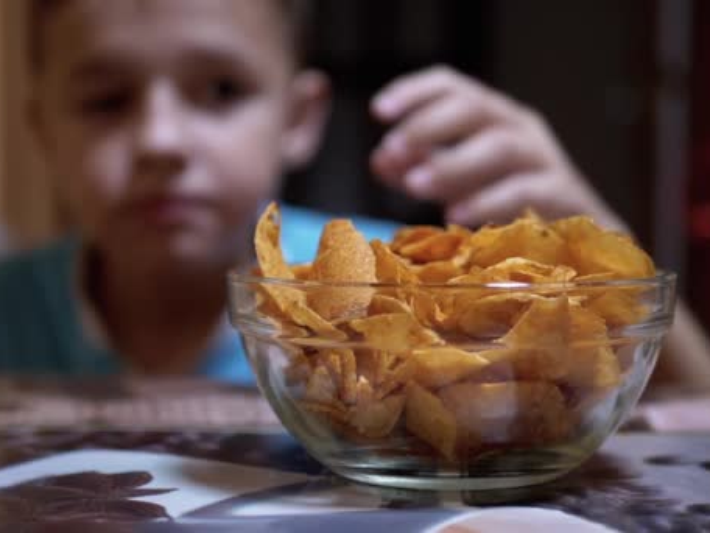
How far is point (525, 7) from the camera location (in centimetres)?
326

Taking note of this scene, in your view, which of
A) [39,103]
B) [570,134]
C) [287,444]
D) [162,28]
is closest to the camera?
[287,444]

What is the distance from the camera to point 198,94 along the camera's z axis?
1037 millimetres

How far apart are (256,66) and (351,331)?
768 mm

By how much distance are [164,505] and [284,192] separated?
3036 mm

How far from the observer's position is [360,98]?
3.32 metres

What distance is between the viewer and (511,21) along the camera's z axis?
3.26 metres

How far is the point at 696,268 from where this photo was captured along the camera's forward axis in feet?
6.25

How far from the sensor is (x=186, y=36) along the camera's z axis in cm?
102

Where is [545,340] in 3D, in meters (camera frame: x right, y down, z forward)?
(0.08, 0.03, 0.38)

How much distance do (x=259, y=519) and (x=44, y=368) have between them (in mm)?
979

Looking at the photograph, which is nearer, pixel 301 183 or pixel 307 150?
pixel 307 150

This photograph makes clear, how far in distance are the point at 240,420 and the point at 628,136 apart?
2601 millimetres

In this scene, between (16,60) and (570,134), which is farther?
(570,134)

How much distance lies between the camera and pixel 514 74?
10.7 feet

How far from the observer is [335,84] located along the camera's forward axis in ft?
10.9

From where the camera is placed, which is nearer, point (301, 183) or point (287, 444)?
point (287, 444)

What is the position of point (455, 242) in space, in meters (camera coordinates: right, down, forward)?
(0.05, -0.01, 0.48)

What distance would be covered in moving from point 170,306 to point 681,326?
0.65 meters

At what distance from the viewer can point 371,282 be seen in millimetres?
390

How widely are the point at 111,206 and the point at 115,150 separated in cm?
7

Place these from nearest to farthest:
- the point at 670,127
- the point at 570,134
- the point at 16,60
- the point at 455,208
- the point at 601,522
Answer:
the point at 601,522 → the point at 455,208 → the point at 16,60 → the point at 670,127 → the point at 570,134

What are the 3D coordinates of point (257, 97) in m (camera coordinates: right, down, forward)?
(-0.11, -0.19, 1.11)
